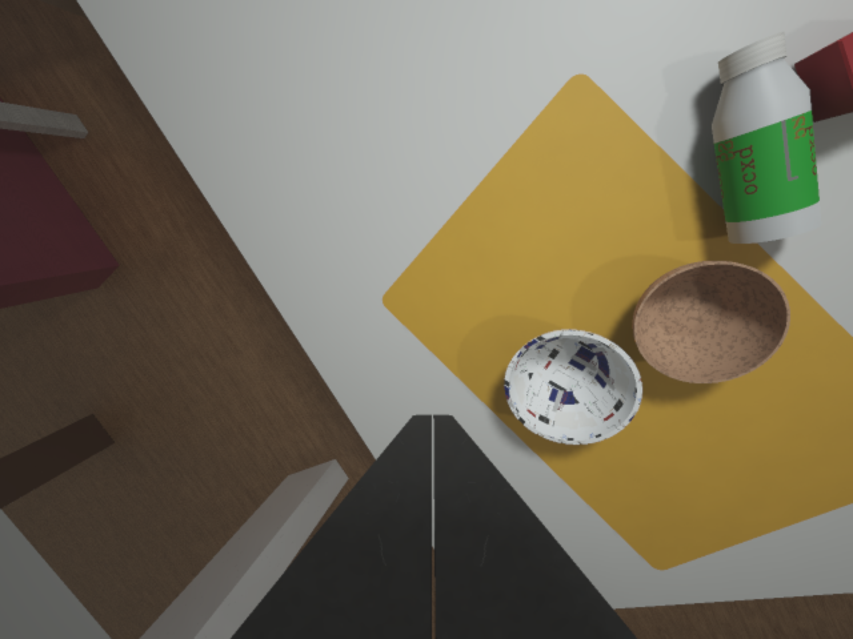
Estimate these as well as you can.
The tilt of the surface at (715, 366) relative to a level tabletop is 72°.
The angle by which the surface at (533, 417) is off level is 70°.
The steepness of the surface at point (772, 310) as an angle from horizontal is 76°.
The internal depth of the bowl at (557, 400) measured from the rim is 1.9 inches.
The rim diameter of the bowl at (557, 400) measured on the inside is 3.8 inches.
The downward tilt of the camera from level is 64°.
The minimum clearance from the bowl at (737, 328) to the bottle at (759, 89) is 0.5 inches.
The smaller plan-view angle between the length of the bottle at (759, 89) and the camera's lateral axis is 70°.
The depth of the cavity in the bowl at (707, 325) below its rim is 1.6 inches.
